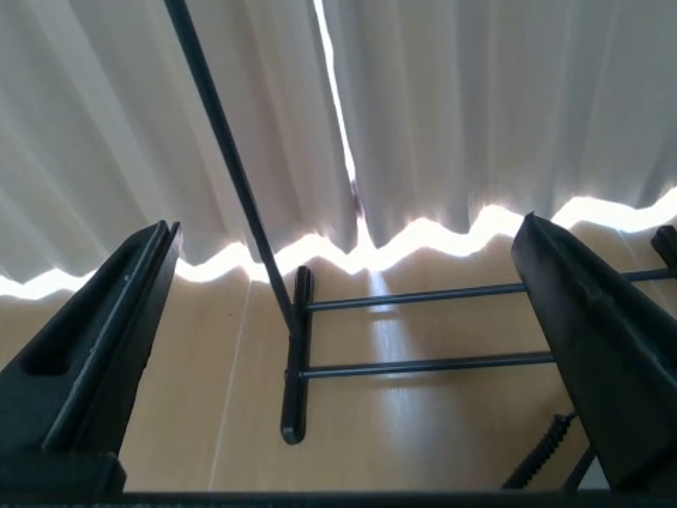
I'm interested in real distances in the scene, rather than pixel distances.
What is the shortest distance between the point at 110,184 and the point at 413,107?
2.098ft

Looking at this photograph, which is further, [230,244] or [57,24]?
[230,244]

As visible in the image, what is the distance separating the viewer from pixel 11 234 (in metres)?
1.030

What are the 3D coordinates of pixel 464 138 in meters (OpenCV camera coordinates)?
(0.226, -0.208, 0.838)

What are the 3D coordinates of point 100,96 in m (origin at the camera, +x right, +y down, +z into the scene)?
(-0.432, -0.287, 0.801)

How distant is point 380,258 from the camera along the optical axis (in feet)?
3.314

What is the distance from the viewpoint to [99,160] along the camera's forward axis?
904 millimetres

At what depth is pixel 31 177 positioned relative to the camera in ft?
2.991

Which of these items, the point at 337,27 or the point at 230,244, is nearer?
the point at 337,27

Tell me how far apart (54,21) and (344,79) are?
1.597 feet

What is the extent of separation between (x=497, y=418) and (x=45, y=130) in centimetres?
95.4

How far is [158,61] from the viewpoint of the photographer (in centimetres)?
76.4

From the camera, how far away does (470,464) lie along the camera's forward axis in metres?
0.690

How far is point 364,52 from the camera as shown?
74.9 centimetres

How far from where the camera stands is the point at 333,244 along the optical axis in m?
1.028

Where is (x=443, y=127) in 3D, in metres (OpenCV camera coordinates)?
(0.186, -0.227, 0.830)

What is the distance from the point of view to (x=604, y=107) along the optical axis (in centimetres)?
82.3

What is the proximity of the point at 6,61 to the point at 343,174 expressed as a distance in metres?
0.626

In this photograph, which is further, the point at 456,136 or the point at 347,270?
the point at 347,270

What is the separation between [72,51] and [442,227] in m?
0.775

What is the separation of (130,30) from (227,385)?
0.641 meters
